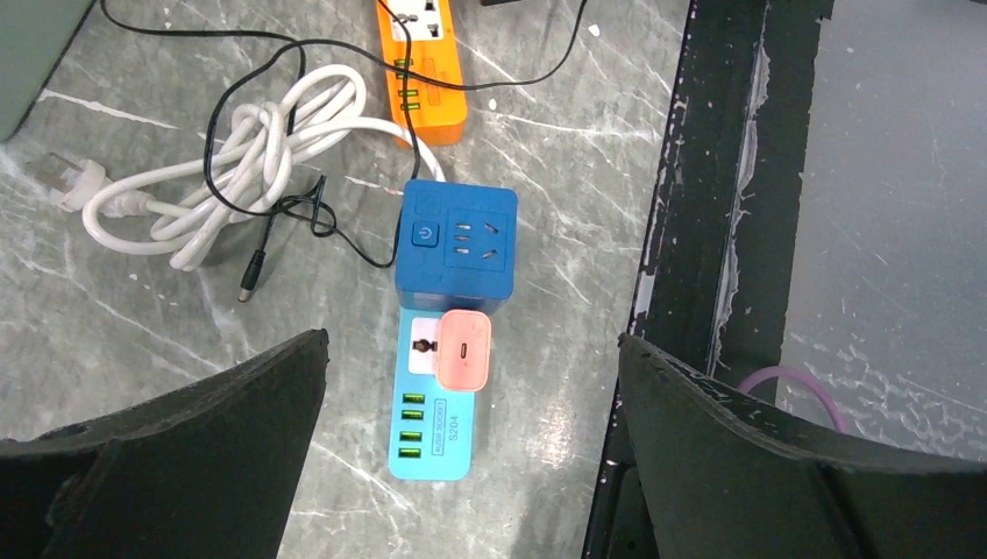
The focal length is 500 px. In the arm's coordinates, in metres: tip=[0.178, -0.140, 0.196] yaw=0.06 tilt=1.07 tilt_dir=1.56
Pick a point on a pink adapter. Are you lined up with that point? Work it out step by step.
Pink adapter: at (463, 349)
Where the gripper would land, going straight down: (449, 355)
Gap right in the image ≈ 0.007 m
Gap up in the image ≈ 0.003 m
Image right, in the arm's axes = (cos(yaw), sin(yaw)) = (cos(0.06), sin(0.06)) = (0.998, 0.060)
Image up, in the arm's axes = (-sin(yaw), cos(yaw)) = (-0.060, 0.998)
Move = gap right × image right + gap up × image up = 0.007 × (0.998, 0.060) + 0.003 × (-0.060, 0.998) = (0.007, 0.003) m
Target = tip + move = (0.178, -0.140) + (0.007, 0.003) = (0.185, -0.137) m
Distance to move = √(0.007² + 0.003²) = 0.008 m
Lined up (within 0.02 m)? 0.008 < 0.02, so yes
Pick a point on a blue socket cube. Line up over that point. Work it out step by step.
Blue socket cube: at (455, 247)
Where the gripper would land, going straight down: (449, 355)
Gap right in the image ≈ 0.000 m
Gap up in the image ≈ 0.053 m
Image right, in the arm's axes = (cos(yaw), sin(yaw)) = (cos(0.06), sin(0.06)) = (0.998, 0.060)
Image up, in the arm's axes = (-sin(yaw), cos(yaw)) = (-0.060, 0.998)
Move = gap right × image right + gap up × image up = 0.000 × (0.998, 0.060) + 0.053 × (-0.060, 0.998) = (-0.003, 0.053) m
Target = tip + move = (0.178, -0.140) + (-0.003, 0.053) = (0.175, -0.087) m
Distance to move = √((-0.003)² + 0.053²) = 0.053 m
Already lined up (within 0.02 m)? 0.053 ≥ 0.02, so no
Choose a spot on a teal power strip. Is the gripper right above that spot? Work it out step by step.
Teal power strip: at (433, 438)
Where the gripper would land, going straight down: (449, 355)
Gap right in the image ≈ -0.006 m
Gap up in the image ≈ -0.048 m
Image right, in the arm's axes = (cos(yaw), sin(yaw)) = (cos(0.06), sin(0.06)) = (0.998, 0.060)
Image up, in the arm's axes = (-sin(yaw), cos(yaw)) = (-0.060, 0.998)
Move = gap right × image right + gap up × image up = -0.006 × (0.998, 0.060) + (-0.048) × (-0.060, 0.998) = (-0.003, -0.048) m
Target = tip + move = (0.178, -0.140) + (-0.003, -0.048) = (0.175, -0.188) m
Distance to move = √((-0.003)² + (-0.048)²) = 0.048 m
Lined up (within 0.02 m)? 0.048 ≥ 0.02, so no
